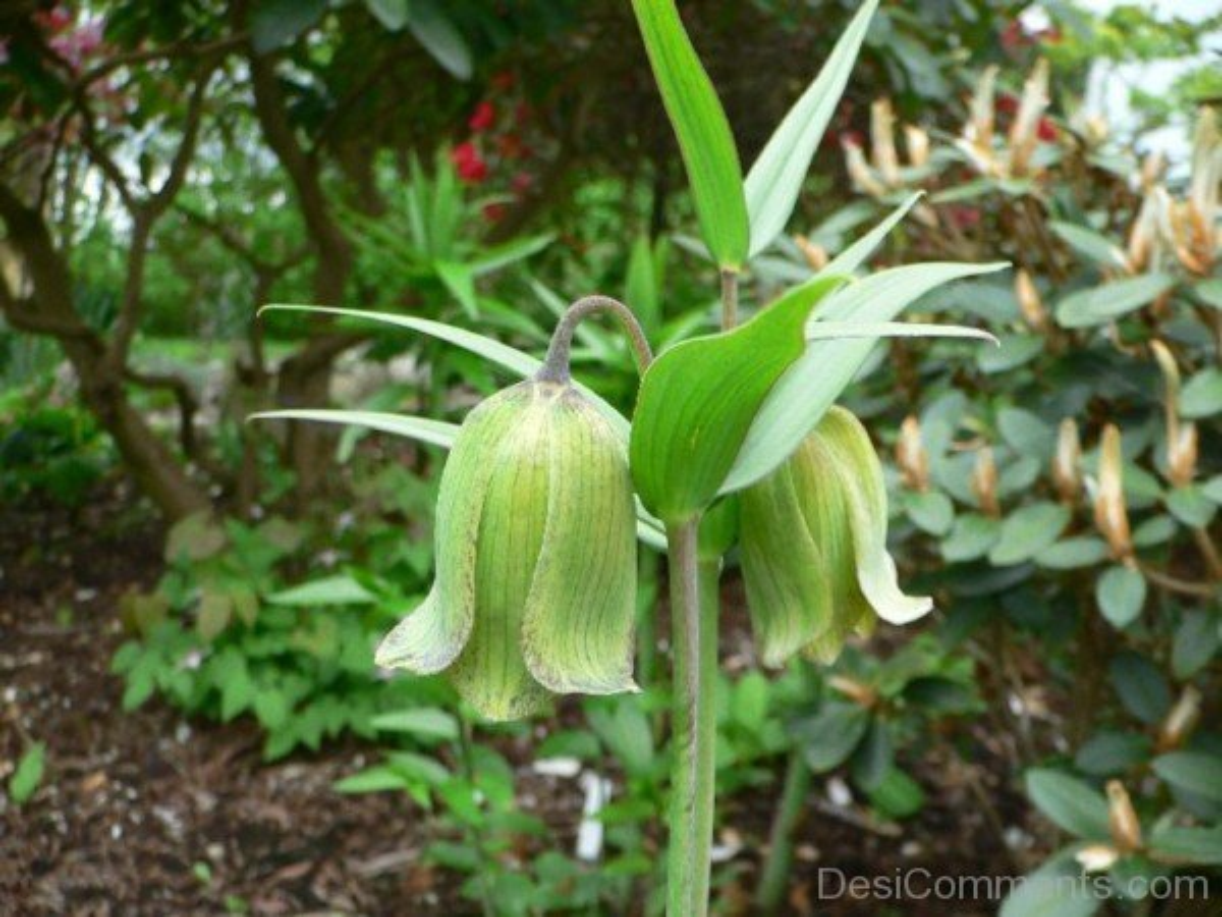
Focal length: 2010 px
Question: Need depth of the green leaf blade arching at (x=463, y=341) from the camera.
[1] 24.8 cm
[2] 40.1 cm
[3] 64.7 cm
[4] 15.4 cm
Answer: 1

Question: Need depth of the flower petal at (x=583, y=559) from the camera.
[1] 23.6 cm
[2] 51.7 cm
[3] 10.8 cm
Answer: 1

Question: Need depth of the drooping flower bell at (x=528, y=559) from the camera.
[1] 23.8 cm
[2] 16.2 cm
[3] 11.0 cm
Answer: 1

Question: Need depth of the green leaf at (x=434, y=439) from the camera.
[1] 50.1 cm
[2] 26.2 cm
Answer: 2

